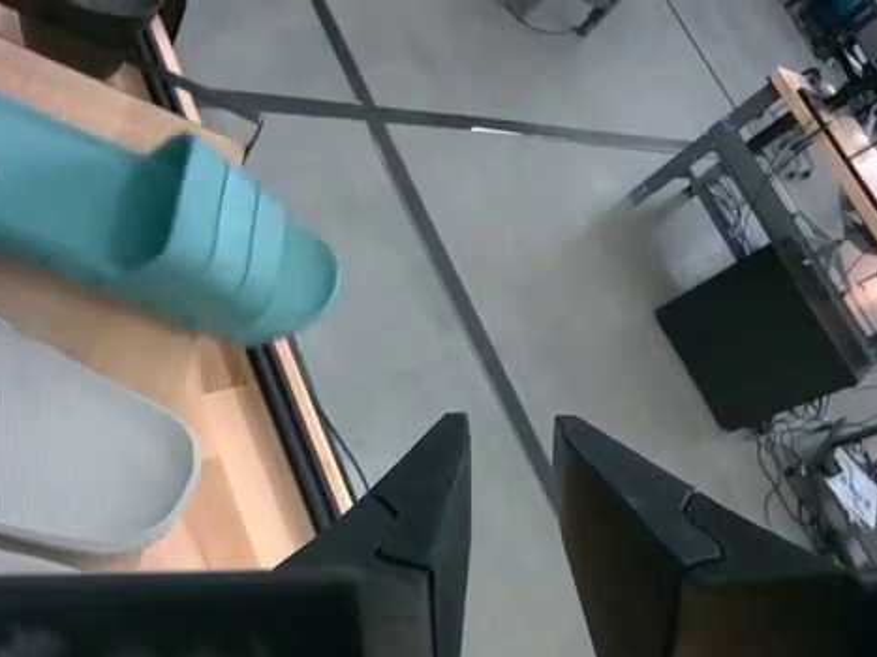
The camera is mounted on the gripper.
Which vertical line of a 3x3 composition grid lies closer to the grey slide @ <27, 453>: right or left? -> left
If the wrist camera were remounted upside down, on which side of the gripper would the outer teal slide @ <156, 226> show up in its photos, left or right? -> right
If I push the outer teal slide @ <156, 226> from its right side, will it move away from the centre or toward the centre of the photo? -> away from the centre
